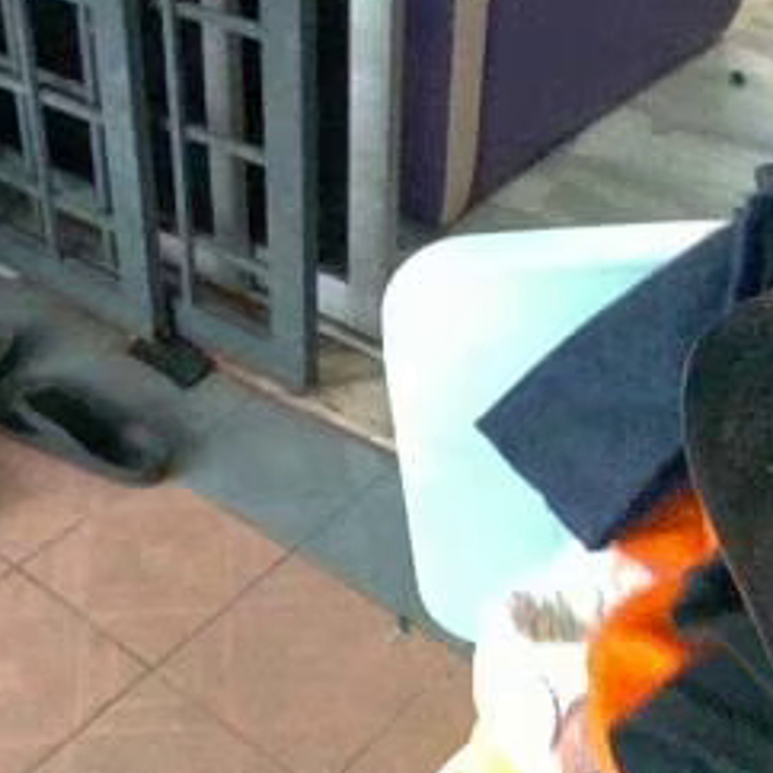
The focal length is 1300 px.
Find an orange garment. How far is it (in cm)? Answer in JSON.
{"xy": [634, 650], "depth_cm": 28.6}
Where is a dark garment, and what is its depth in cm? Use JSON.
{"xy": [592, 426], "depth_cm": 34.7}
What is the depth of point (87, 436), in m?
1.248
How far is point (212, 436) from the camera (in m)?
1.257
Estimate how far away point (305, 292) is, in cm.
121.9
